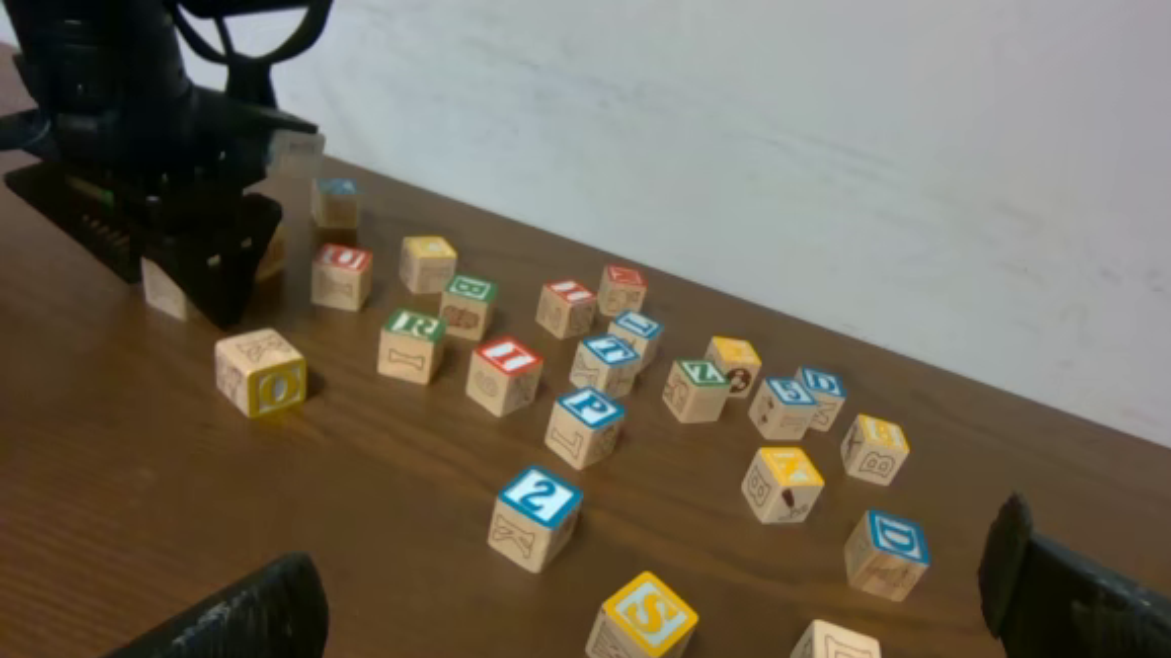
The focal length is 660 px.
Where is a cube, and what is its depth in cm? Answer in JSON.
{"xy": [258, 361], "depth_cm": 31.5}
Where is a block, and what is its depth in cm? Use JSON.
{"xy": [645, 620], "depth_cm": 25.3}
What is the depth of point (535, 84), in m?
0.564
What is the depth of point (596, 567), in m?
0.307
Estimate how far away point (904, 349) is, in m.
0.603
